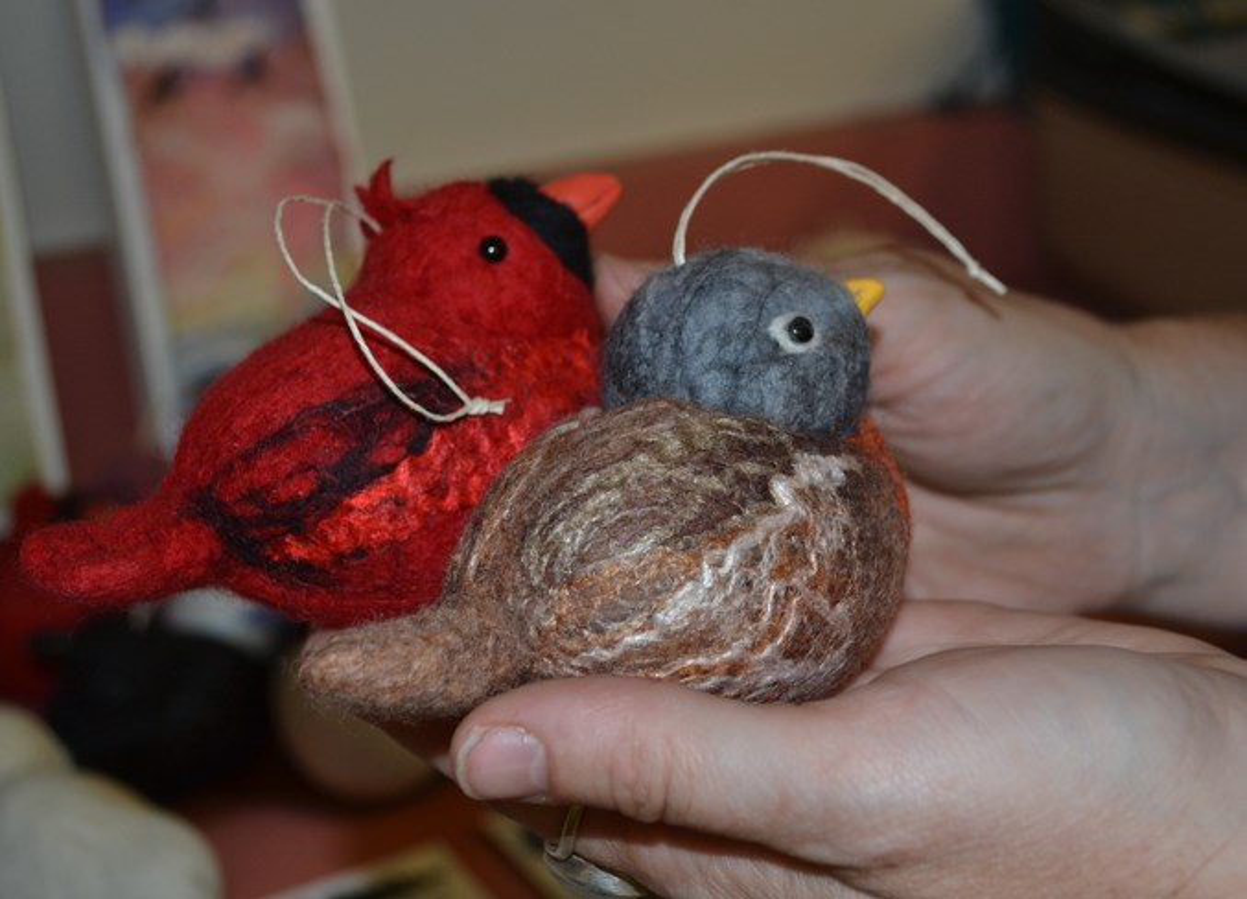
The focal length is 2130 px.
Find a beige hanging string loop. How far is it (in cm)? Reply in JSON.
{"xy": [855, 175], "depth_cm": 36.0}
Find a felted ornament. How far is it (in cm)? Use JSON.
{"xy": [671, 513], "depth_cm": 31.6}
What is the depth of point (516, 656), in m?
0.324
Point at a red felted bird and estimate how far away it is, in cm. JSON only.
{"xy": [343, 441], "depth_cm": 32.8}
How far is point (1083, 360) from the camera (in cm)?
44.0
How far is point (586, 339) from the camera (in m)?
0.357
